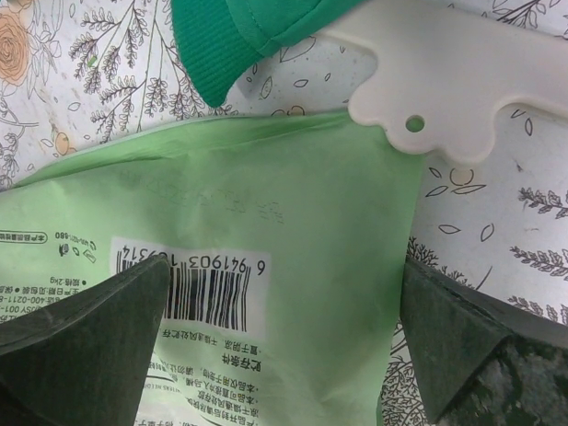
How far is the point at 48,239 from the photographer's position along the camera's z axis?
0.598 feet

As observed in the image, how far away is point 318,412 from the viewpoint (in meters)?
0.149

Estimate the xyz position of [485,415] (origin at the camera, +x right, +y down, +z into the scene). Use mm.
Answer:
(43, 43, 83)

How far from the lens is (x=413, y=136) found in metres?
0.137

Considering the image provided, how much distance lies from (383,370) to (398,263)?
0.139ft

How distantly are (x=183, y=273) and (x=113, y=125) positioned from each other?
3.81 inches

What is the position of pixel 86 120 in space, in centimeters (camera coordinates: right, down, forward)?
(-10.4, -4.9, 20.9)

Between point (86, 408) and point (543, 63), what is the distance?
155 mm

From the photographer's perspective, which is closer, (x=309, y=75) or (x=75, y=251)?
(x=309, y=75)

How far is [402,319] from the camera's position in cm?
14.2

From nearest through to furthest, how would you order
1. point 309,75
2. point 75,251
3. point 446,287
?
1. point 446,287
2. point 309,75
3. point 75,251

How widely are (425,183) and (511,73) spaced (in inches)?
1.69

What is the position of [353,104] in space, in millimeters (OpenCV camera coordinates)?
(25, -39, 144)

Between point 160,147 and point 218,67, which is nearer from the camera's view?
point 218,67

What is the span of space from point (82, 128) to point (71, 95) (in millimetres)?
18

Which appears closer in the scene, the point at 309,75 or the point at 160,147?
the point at 309,75

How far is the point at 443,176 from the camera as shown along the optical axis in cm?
13.8

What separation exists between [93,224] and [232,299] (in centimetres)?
7.5

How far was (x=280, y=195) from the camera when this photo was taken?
0.145 metres

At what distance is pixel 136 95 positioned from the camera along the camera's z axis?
0.625ft

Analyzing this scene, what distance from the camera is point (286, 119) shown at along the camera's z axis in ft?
0.514

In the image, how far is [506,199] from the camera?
5.16 inches

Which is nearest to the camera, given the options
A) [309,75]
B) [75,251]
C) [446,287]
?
[446,287]
